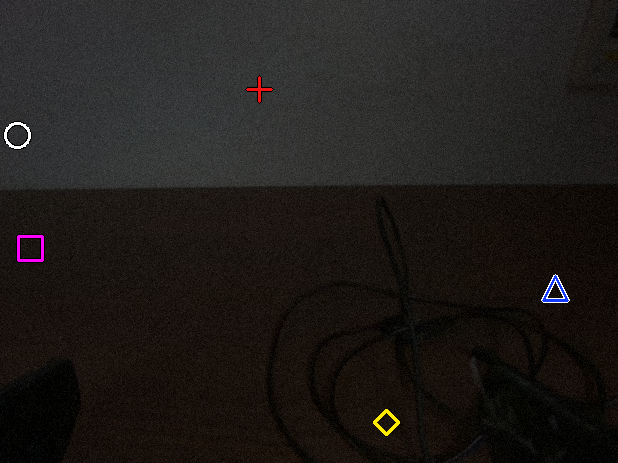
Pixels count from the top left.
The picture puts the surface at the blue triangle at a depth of 41.2 centimetres.
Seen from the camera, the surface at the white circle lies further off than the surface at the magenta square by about 11.2 centimetres.
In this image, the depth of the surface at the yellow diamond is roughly 28.1 centimetres.
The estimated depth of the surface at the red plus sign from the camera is 56.7 centimetres.
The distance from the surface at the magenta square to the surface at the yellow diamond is 44.1 centimetres.
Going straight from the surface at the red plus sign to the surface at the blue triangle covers 42.2 centimetres.
